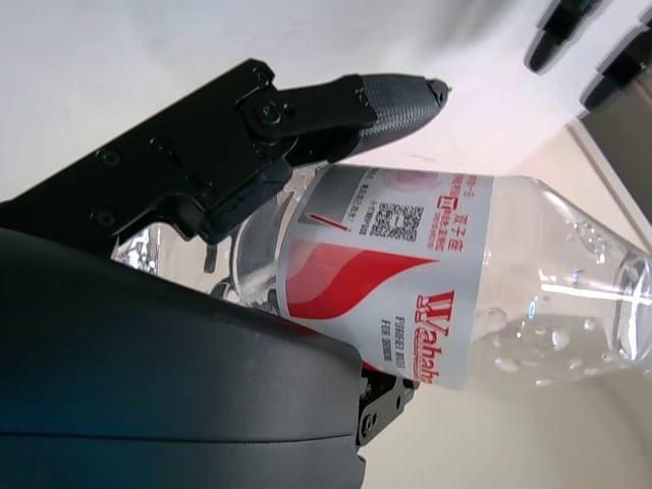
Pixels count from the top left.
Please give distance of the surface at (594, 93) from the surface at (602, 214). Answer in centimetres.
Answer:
around 74.8 centimetres
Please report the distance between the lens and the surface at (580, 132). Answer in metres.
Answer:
around 0.983 metres
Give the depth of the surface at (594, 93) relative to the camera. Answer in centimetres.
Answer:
around 32.5 centimetres
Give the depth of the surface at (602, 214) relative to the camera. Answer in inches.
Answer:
around 37.0 inches
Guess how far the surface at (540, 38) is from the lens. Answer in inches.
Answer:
around 12.9 inches
